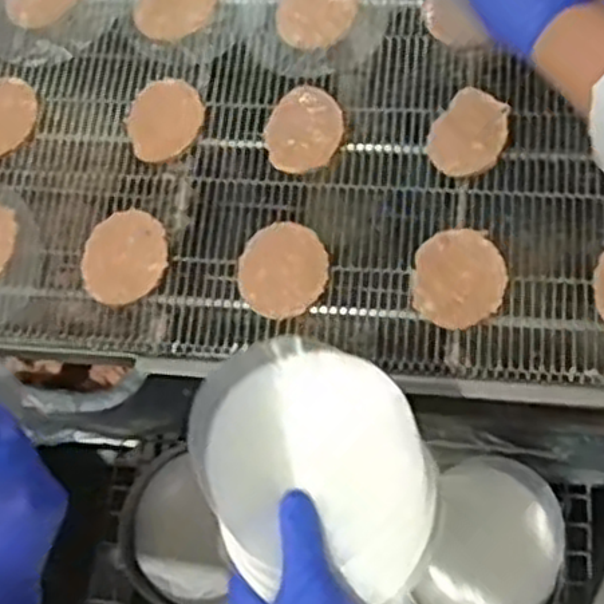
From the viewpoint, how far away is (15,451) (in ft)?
1.799

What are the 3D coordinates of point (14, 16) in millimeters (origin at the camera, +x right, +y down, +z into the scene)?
(-246, -246, 763)

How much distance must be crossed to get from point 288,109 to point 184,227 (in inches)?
4.82

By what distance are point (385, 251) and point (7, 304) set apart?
0.949ft

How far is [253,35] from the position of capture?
716 mm

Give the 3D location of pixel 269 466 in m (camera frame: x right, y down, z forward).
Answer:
(-0.018, 0.094, 0.530)

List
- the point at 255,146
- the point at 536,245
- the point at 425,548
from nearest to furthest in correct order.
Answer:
the point at 425,548 → the point at 536,245 → the point at 255,146

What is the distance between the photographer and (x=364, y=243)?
25.82 inches

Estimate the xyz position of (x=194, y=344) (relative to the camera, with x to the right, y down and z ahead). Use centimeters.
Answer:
(-7.9, 3.0, 67.4)

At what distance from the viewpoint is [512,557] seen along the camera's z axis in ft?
2.501

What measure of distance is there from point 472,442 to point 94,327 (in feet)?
1.067

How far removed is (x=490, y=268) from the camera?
2.048ft

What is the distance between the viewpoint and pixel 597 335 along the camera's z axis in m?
0.604

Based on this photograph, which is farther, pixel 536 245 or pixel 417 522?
pixel 536 245

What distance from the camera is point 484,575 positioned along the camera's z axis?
2.503ft

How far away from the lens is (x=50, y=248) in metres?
0.701

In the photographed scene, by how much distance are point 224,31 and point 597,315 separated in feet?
1.229

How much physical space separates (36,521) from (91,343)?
17.7 cm

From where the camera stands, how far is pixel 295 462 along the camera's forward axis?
0.531m

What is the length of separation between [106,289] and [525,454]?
14.85 inches

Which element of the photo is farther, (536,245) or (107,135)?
(107,135)

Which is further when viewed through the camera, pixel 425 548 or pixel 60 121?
pixel 60 121

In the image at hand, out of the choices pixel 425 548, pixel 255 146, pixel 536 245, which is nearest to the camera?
pixel 425 548
